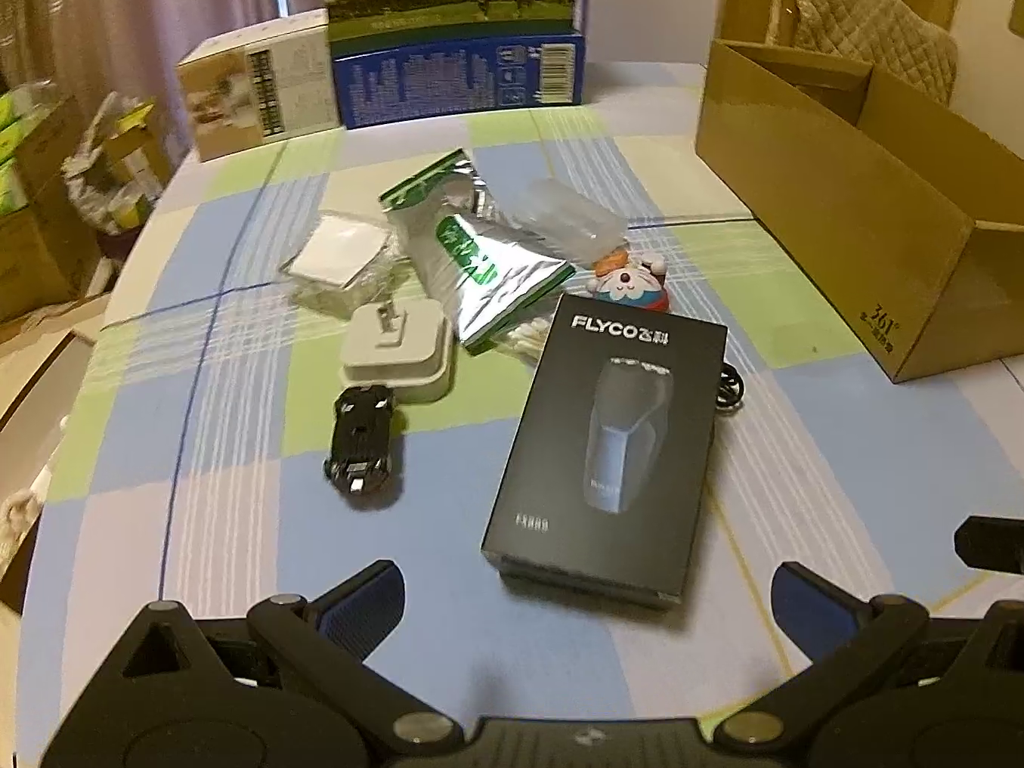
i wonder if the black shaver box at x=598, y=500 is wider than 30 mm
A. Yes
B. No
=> A. Yes
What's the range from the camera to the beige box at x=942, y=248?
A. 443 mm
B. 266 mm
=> B. 266 mm
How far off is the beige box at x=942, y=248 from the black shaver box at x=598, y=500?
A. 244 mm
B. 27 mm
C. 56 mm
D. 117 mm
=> A. 244 mm
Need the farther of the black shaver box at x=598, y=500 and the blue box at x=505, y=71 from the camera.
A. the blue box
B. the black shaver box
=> A. the blue box
